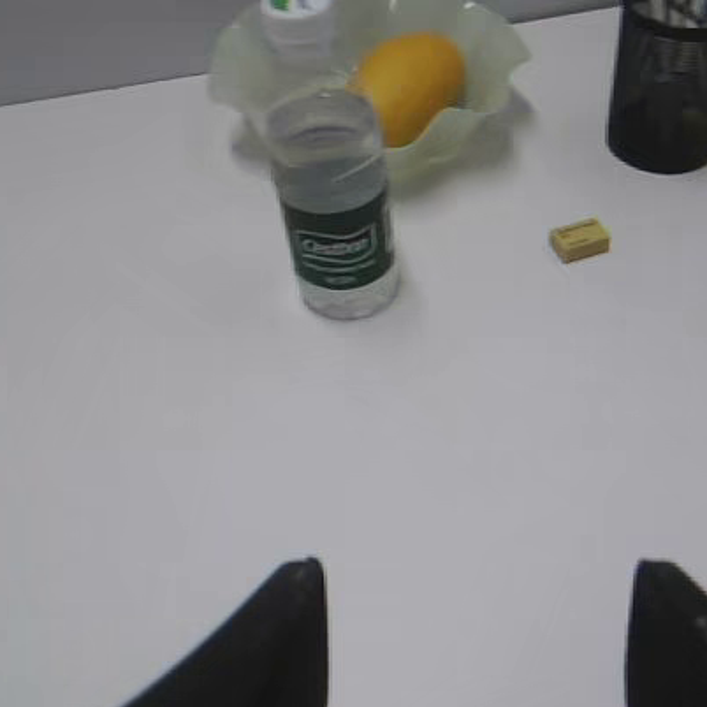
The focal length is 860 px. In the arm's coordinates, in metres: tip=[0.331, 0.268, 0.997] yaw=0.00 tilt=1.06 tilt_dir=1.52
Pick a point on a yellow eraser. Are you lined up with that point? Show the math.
Yellow eraser: at (584, 238)
Spot straight below the gripper: below the image
Gap right in the image: about 0.086 m
Gap up in the image: about 0.344 m
Image right, in the arm's axes = (cos(yaw), sin(yaw)) = (cos(0.00), sin(0.00)) = (1.000, 0.000)
Image up, in the arm's axes = (-sin(yaw), cos(yaw)) = (0.000, 1.000)
Move = gap right * image right + gap up * image up = 0.086 * (1.000, 0.000) + 0.344 * (0.000, 1.000) = (0.086, 0.344) m
Goal = tip + move = (0.331, 0.268) + (0.086, 0.344) = (0.417, 0.612) m
Distance to move = sqrt(0.086^2 + 0.344^2) = 0.355 m
Lined up (within 0.02 m)? 0.355 >= 0.02, so no
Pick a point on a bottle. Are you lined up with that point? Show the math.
Bottle: at (322, 136)
Spot straight below the gripper: below the image
Gap right in the image: about -0.058 m
Gap up in the image: about 0.296 m
Image right, in the arm's axes = (cos(yaw), sin(yaw)) = (cos(0.00), sin(0.00)) = (1.000, 0.000)
Image up, in the arm's axes = (-sin(yaw), cos(yaw)) = (0.000, 1.000)
Move = gap right * image right + gap up * image up = -0.058 * (1.000, 0.000) + 0.296 * (0.000, 1.000) = (-0.058, 0.296) m
Goal = tip + move = (0.331, 0.268) + (-0.058, 0.296) = (0.273, 0.564) m
Distance to move = sqrt((-0.058)^2 + 0.296^2) = 0.302 m
Lined up (within 0.02 m)? 0.302 >= 0.02, so no
